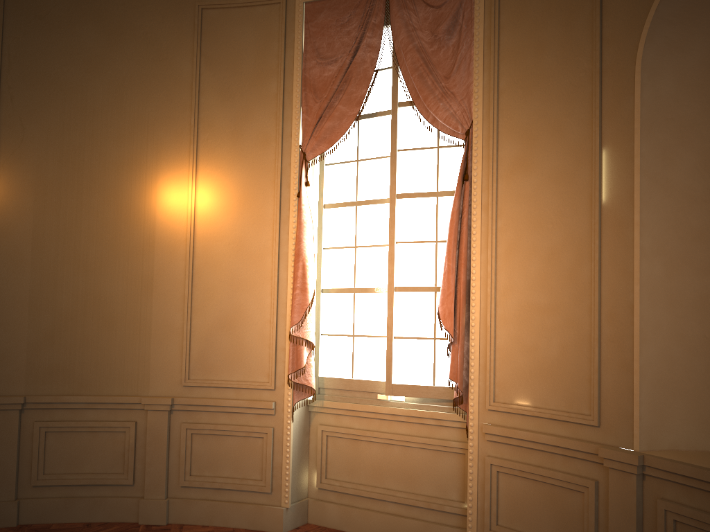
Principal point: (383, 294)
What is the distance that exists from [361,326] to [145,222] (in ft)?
5.78

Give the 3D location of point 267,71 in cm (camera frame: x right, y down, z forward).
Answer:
(-84, -161, 444)

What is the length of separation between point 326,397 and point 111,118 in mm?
2576

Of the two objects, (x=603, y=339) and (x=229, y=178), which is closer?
(x=603, y=339)

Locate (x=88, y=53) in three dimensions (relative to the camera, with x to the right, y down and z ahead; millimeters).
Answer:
(-2159, -1763, 4500)

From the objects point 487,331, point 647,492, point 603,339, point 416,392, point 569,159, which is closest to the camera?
point 647,492

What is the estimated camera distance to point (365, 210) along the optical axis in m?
4.35

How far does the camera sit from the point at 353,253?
4380 mm

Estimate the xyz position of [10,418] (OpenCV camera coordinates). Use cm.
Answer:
(-258, 86, 425)

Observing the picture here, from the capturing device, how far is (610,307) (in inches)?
117

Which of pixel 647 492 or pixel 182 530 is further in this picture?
pixel 182 530

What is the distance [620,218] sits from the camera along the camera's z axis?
9.68 feet

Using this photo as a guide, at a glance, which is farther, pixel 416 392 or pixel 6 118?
pixel 6 118

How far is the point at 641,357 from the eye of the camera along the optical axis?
2834 millimetres

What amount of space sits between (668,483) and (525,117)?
6.61 feet

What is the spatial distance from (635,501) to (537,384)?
77 centimetres

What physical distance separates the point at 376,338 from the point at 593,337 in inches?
64.6

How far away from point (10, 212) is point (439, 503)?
3.58m

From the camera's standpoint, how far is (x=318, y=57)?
4252 mm

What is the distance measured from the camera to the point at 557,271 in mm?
3235

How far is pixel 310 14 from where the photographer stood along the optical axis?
437cm

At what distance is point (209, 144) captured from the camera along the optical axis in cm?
449

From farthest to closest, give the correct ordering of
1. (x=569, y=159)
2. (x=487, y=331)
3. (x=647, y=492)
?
(x=487, y=331), (x=569, y=159), (x=647, y=492)
